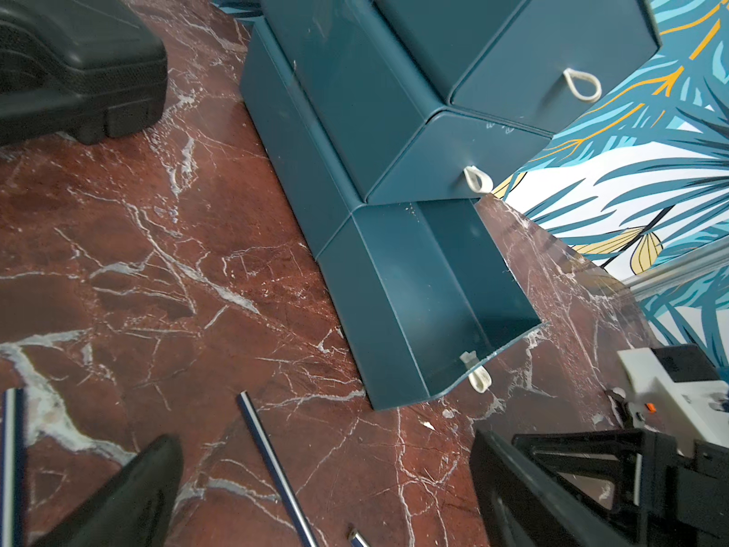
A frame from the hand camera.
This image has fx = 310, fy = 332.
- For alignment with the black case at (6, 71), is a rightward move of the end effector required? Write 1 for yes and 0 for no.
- 0
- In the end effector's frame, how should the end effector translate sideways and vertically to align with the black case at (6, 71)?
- left by 18.9 cm, up by 10.5 cm
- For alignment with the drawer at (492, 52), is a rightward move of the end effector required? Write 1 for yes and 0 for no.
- 1
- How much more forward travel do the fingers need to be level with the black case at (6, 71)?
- around 14.9 cm
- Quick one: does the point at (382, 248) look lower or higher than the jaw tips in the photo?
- higher
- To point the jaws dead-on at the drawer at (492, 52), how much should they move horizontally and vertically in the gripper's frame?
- right by 7.6 cm, up by 10.9 cm
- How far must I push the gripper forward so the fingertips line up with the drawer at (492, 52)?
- around 10.5 cm
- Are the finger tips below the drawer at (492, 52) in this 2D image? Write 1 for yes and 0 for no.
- 1
